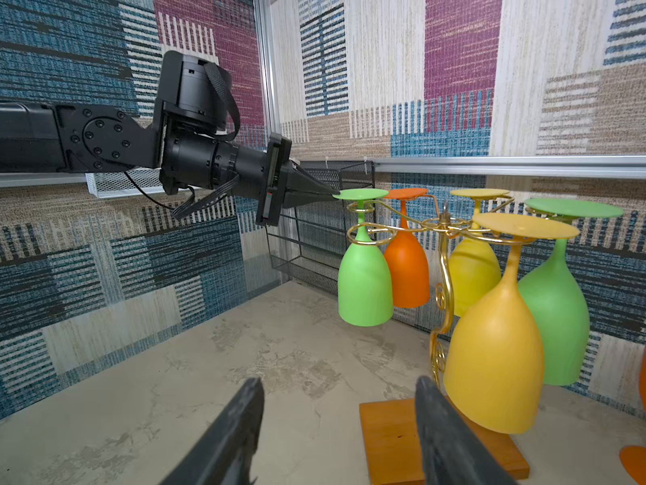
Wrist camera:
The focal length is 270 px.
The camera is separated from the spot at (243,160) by 312 millimetres.
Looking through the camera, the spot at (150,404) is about 527 millimetres away.
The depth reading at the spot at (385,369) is 556 millimetres.
